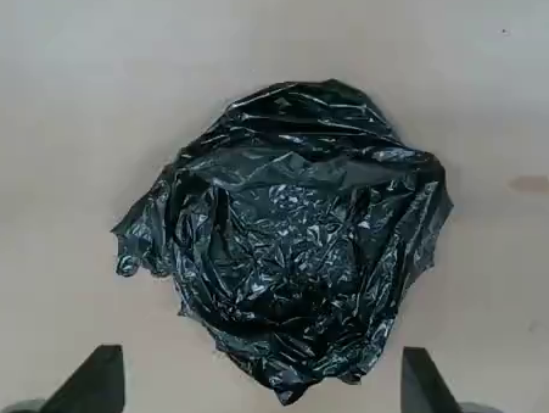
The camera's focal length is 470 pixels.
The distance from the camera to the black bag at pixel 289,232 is 60.0 centimeters.
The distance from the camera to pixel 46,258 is 62.8 centimeters.
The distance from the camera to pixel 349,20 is 53.7 centimeters.
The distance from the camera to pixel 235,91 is 56.0 centimeters.
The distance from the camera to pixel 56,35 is 54.6 centimeters.
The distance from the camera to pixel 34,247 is 62.4 centimeters.
